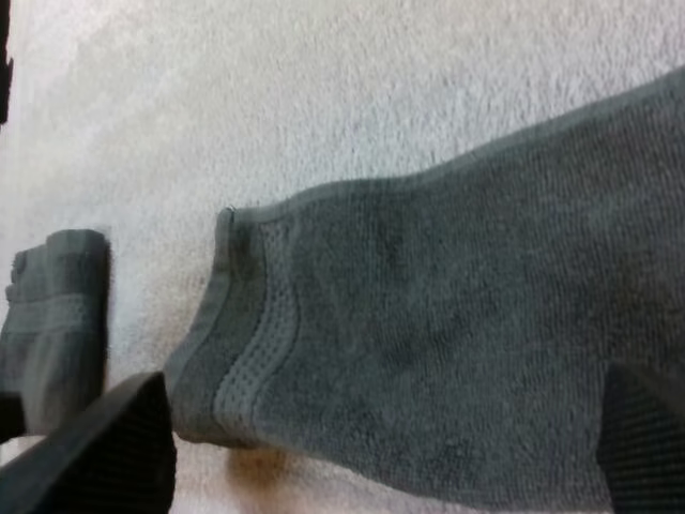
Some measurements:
Question: Tell me how far into the scene the towel located at x=450, y=320 sits, measured from the camera. Measure in centimetres.
Answer: 26.6 cm.

Question: Please report the distance between the lens and the spot at x=180, y=20. Measure in centimetres.
Answer: 46.7 cm.

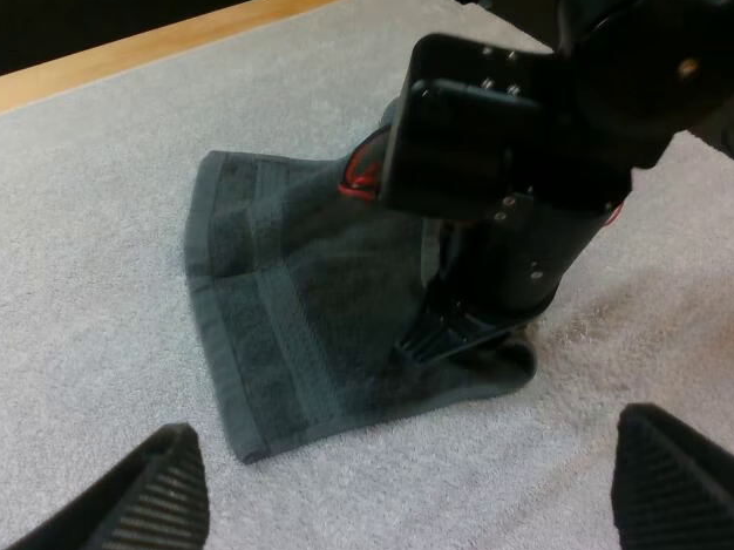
Question: Tell me how far into the scene the spread towel located at x=283, y=312 sits, measured from the camera. Measure in centimetres.
Answer: 47.8 cm.

Question: Please report the distance between the lens and the spot at x=80, y=386. Measure in centimetres.
Answer: 43.1 cm.

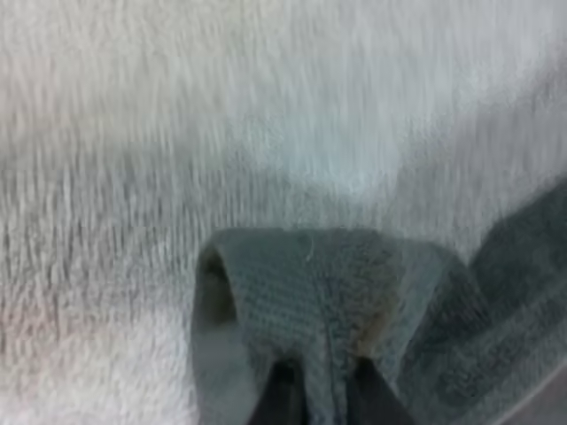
Question: Tell me how far into the scene the spot at x=424, y=171 sits, measured from the camera. Measure in centimetres.
Answer: 17.0 cm.

Question: Please report the distance between the lens and the spot at x=549, y=142. Measure in centimetres.
Answer: 21.0 cm.

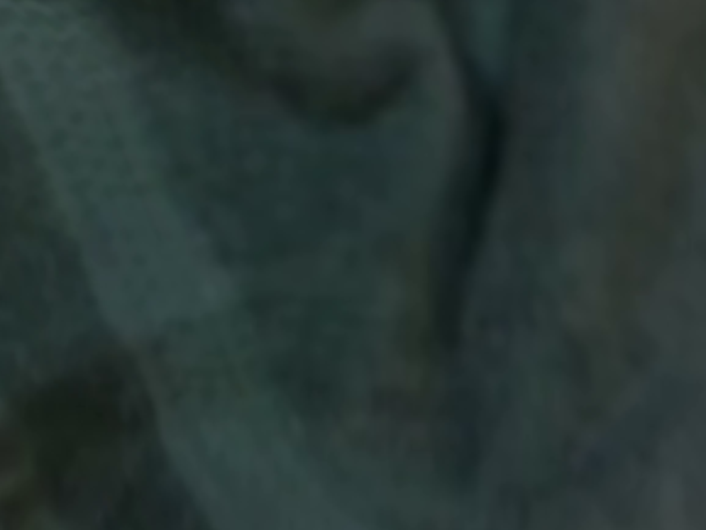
Question: Tell me how far into the scene the towel located at x=401, y=262 sits, measured from the camera. Measure in centimetres.
Answer: 33.0 cm.

Question: Please report the distance between the lens and the spot at x=69, y=362. Measure in centimetres.
Answer: 31.3 cm.

